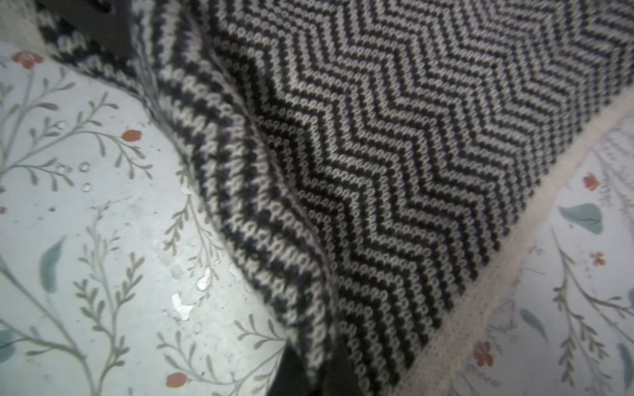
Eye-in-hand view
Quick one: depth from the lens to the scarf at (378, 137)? about 14.0 cm
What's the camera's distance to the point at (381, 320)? about 12.8 cm
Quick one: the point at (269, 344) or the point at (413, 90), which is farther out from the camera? the point at (413, 90)
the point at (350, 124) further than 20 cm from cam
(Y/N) N
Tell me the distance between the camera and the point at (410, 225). about 13.5 cm
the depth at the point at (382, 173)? about 13.7 cm
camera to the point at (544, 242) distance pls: about 14.7 cm
